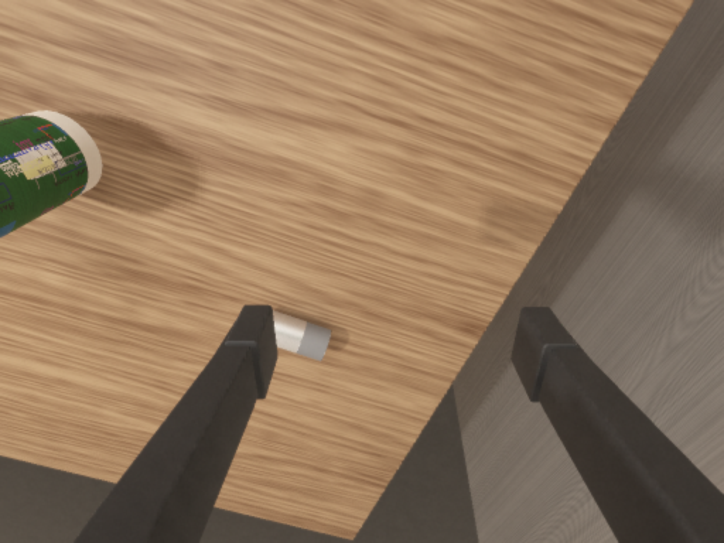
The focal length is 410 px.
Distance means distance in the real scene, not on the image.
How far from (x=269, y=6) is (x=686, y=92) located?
465 millimetres

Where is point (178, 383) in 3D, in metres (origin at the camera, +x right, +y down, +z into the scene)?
(-0.170, 0.105, 0.383)

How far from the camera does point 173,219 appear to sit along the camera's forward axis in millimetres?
295

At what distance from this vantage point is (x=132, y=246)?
0.309 m

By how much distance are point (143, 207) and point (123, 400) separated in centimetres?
21.7

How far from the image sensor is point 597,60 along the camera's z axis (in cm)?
22.7

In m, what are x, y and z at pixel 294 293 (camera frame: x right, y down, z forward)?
(-0.052, 0.017, 0.321)

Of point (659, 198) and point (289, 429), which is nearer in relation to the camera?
point (289, 429)

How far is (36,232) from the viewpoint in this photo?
308 mm

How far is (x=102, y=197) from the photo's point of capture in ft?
0.950

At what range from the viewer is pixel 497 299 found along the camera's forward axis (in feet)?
1.023

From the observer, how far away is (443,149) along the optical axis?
0.844 feet

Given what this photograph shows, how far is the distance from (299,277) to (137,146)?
0.455 ft

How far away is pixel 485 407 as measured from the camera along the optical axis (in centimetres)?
66.2

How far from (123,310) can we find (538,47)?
35.2 centimetres

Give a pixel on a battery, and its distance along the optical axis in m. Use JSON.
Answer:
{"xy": [300, 335], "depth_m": 0.314}

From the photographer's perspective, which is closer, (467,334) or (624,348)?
(467,334)

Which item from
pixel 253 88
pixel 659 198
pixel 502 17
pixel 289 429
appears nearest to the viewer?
pixel 502 17
